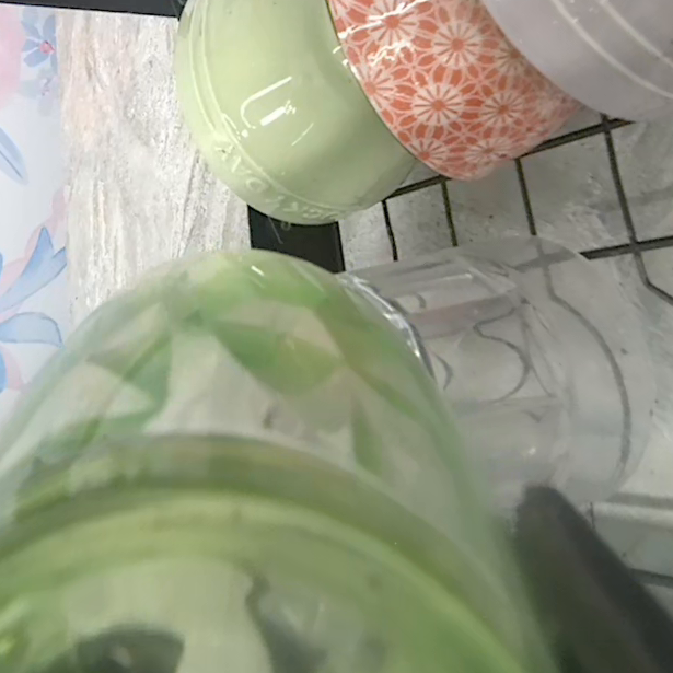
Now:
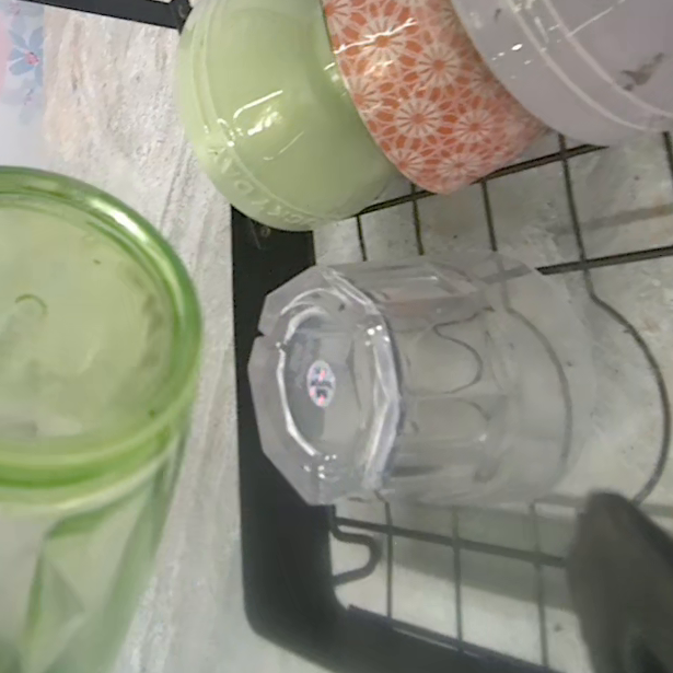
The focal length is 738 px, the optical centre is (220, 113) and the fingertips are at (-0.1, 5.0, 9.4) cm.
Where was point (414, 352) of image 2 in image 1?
[455, 357]
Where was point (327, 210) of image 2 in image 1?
[348, 202]
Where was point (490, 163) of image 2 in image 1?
[523, 145]
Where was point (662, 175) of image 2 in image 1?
out of view
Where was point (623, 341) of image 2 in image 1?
out of view
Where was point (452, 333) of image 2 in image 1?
[493, 331]
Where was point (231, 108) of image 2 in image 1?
[236, 101]
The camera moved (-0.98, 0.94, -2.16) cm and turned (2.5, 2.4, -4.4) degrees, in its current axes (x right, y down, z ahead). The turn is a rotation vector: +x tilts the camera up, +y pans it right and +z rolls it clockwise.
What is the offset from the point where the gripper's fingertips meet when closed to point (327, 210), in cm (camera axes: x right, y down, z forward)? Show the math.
In image 1: (348, 202)
Lens distortion: small
Without the rotation = (348, 202) rotated by (-2.5, -2.4, 4.4) degrees = (309, 243)
Shift in y = 243 - 210 = 33 px
Pixels from centre = 243 - 113 = 130 px
Depth = (focal length * move down - pixels from centre * move ahead) / shift = (738 * 0.94 - 130 * (-2.16)) / 33 = (693.72 - (-280.8)) / 33 = 974.52 / 33 = 29.5 cm
Right of the camera ~ 4.3 cm
Down from the camera ~ 3.7 cm
From the fingertips = (right, down, depth) - fingertips = (4.3, 3.7, 29.5) - (-0.1, 5.0, 9.4) = (4.4, -1.3, 20.1) cm
Would the fingertips close on that exact spot? no
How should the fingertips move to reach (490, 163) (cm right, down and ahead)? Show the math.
In image 1: (523, 145)
Lens distortion: small
Without the rotation = (523, 145) rotated by (-2.5, -2.4, 4.4) degrees = (484, 198)
Shift in y = 198 - 163 = 35 px
Pixels from centre = 198 - 113 = 85 px
Depth = (focal length * move down - pixels from centre * move ahead) / shift = (738 * 0.94 - 85 * (-2.16)) / 35 = (693.72 - (-183.6)) / 35 = 877.32 / 35 = 25.1 cm
Right of the camera = (x - centre x) * depth / focal length = (490 - 220) * 25.1 / 738 = 9.2 cm
Down from the camera = (y - centre y) * depth / focal length = (163 - 113) * 25.1 / 738 = 1.7 cm
From the fingertips = (right, down, depth) - fingertips = (9.2, 1.7, 25.1) - (-0.1, 5.0, 9.4) = (9.3, -3.3, 15.7) cm
Would the fingertips close on that exact spot? no
